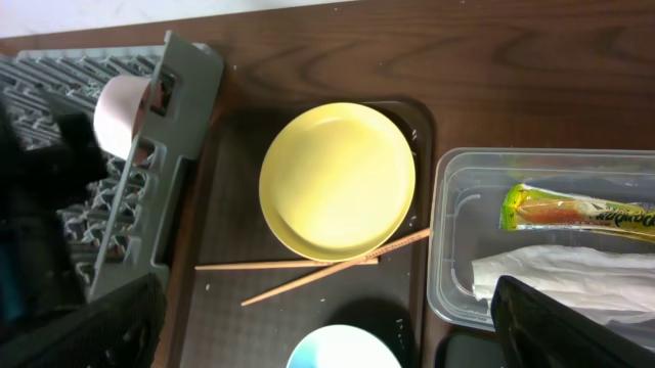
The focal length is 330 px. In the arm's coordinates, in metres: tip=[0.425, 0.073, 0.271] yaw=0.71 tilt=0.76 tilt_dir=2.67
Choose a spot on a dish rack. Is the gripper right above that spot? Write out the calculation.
Dish rack: at (117, 226)
Where the gripper would land: (414, 281)
Offset right in the picture ≈ -0.318 m
Offset up in the picture ≈ 0.058 m
Picture right, in the arm's axes = (cos(yaw), sin(yaw)) = (cos(0.71), sin(0.71)) = (0.758, 0.652)
Picture up, in the arm's axes = (-sin(yaw), cos(yaw)) = (-0.652, 0.758)
Move = offset right × picture right + offset up × picture up = -0.318 × (0.758, 0.652) + 0.058 × (-0.652, 0.758) = (-0.279, -0.163) m
New position = tip + move = (0.425, 0.073) + (-0.279, -0.163) = (0.146, -0.090) m
Distance to move = √((-0.279)² + (-0.163)²) = 0.323 m
Lined up (within 0.02 m)? 0.323 ≥ 0.02, so no
